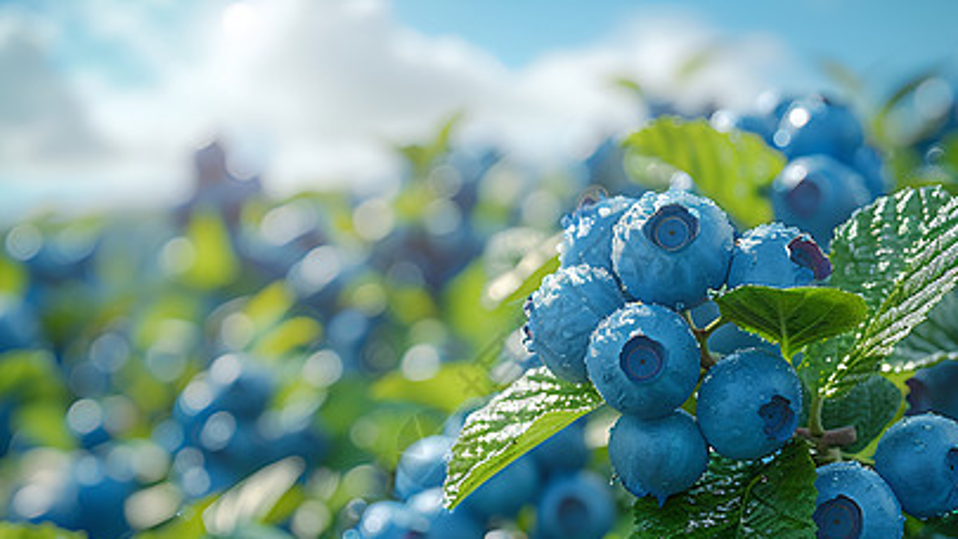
What's the minimum gripper opening that fits around the blueberry at (672, 249)? Answer in a sentence.
The blueberry at (672, 249) has a width of 1.6 cm.
Compared to 2 cm, is the blueberry cluster at (661, 339) wider? Answer yes or no.
Yes.
Say the depth of the blueberry cluster at (661, 339). Answer in a sentence.
The camera sees the blueberry cluster at (661, 339) at a depth of 16.1 cm.
